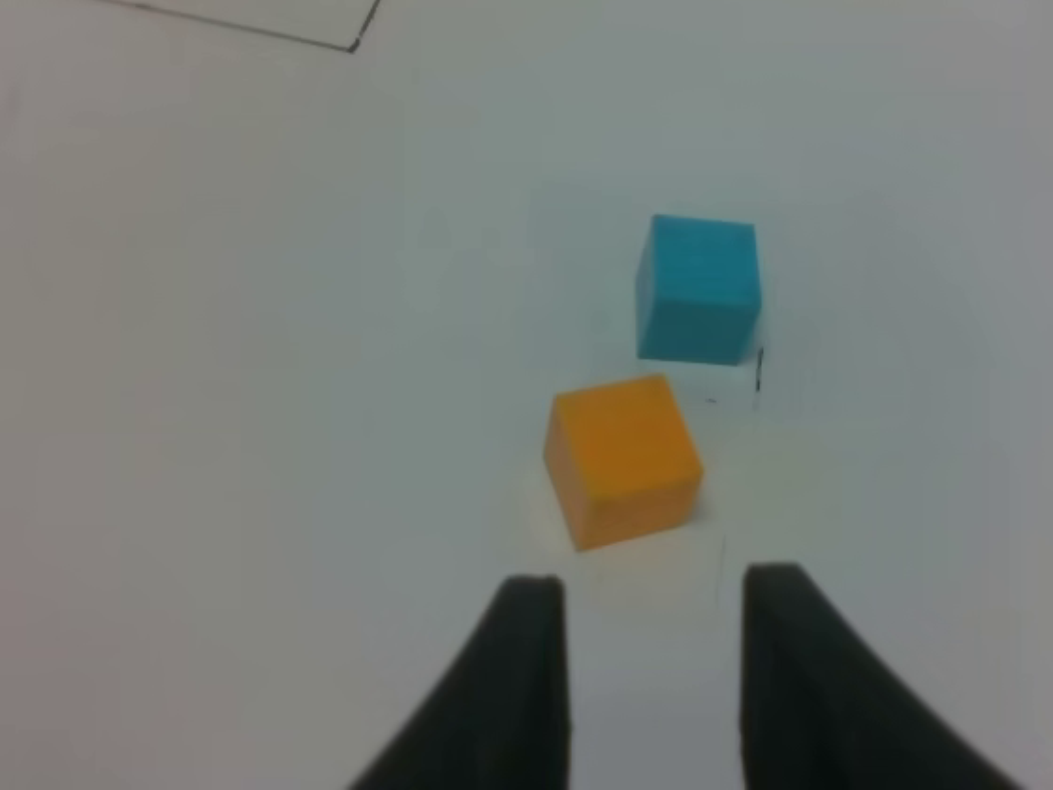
1. Turn the picture upside down. Is the blue cube seen at [696, 286] now to the left or right of the drawn rectangle?
left
2. Which way should a virtual pan shift the view, right or left, so that the drawn rectangle drifts toward the edge?
right
3. Working up from the photo's lower edge, would the drawn rectangle be met sooner than the orange cube seen at [621, 461]?
no
4. Suppose a half-photo thumbnail must exclude the blue cube seen at [696, 286]. Which half, left or right, should it show?
left
5. For a time-of-flight sensor at the lens, would the orange cube seen at [621, 461] or the drawn rectangle return its echo earlier? Answer the orange cube seen at [621, 461] or the drawn rectangle.
the orange cube
6. If an ultrasonic sensor beside the lens pinged both, which echo would return first: the orange cube seen at [621, 461] or the drawn rectangle?
the orange cube
